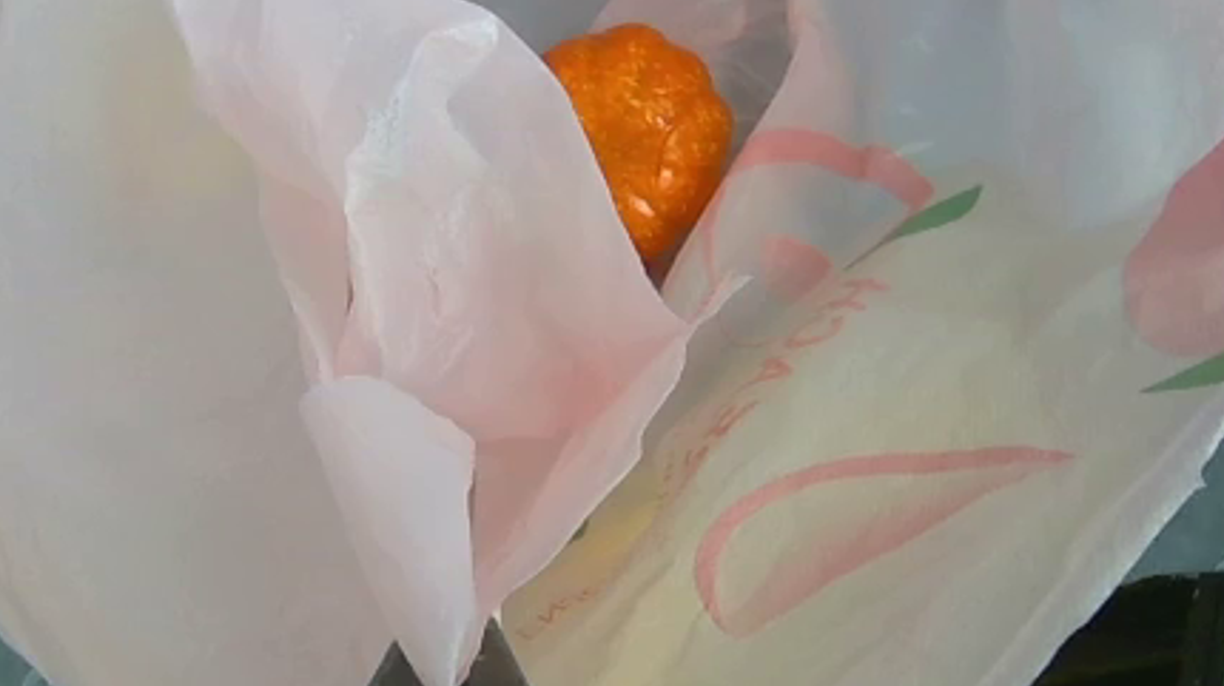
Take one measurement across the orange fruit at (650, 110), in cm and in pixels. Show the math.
True span ~ 6.9 cm
Edge pixels: (610, 27), (699, 212)
Apparent span = sqrt((699 - 610)**2 + (212 - 27)**2) = 205 px
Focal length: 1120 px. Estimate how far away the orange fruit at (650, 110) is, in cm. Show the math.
Distance = focal length * true span / apparent span = 1120 * 6.9 / 205 = 37.7 cm
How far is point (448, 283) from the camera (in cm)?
15.0
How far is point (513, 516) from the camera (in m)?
0.150
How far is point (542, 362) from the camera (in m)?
0.156
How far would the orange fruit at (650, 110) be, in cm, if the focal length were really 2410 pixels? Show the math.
Distance = focal length * true span / apparent span = 2410 * 6.9 / 205 = 81.1 cm
